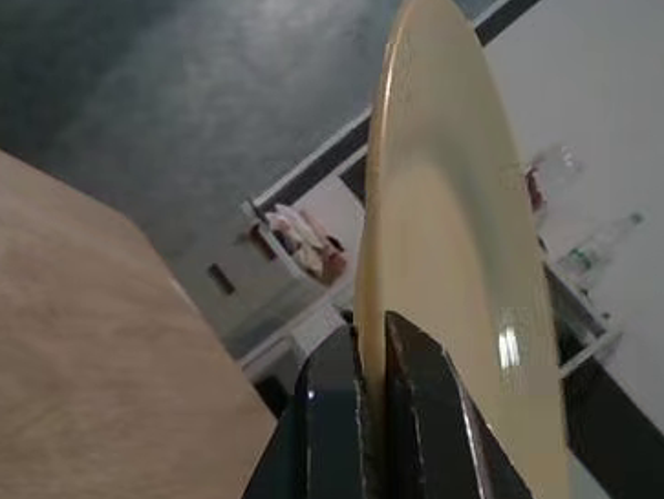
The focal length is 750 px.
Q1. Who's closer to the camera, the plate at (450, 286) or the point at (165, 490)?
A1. plate at (450, 286)

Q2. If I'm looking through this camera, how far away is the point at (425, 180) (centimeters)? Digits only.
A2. 18.5

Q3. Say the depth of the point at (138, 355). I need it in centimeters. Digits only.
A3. 69.2

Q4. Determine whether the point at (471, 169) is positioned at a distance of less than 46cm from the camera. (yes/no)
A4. yes

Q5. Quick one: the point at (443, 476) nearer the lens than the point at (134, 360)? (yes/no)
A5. yes

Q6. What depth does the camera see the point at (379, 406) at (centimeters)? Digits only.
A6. 9.2

